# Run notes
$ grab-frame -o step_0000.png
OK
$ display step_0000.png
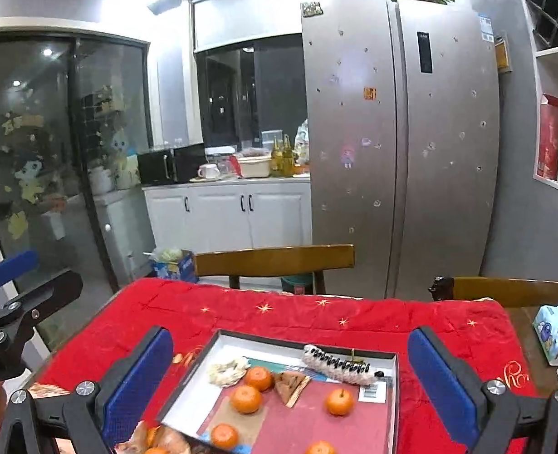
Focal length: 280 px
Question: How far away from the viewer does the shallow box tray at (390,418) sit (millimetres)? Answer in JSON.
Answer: {"value_mm": 297}

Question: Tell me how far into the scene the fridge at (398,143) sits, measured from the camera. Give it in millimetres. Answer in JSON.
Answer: {"value_mm": 1092}

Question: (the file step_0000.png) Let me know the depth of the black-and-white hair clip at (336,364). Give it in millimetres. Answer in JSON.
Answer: {"value_mm": 379}

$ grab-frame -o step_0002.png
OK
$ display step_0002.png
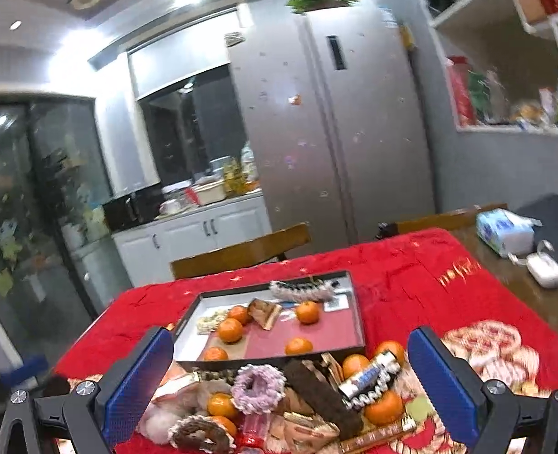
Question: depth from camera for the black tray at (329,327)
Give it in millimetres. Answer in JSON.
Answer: {"value_mm": 410}

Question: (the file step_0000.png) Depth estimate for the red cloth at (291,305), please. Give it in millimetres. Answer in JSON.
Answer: {"value_mm": 582}

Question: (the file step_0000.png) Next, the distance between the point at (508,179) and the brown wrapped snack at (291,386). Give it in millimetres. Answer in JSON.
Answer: {"value_mm": 1278}

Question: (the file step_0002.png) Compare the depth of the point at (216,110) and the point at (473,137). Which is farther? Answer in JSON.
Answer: {"value": "point at (216,110)"}

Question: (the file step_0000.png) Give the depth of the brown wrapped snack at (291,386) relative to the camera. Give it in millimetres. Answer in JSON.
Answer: {"value_mm": 355}

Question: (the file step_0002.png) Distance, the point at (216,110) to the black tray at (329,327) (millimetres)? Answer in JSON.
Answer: {"value_mm": 2125}

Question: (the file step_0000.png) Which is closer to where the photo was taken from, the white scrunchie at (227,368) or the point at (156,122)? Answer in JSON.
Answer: {"value": "white scrunchie at (227,368)"}

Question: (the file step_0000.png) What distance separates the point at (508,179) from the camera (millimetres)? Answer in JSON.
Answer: {"value_mm": 951}

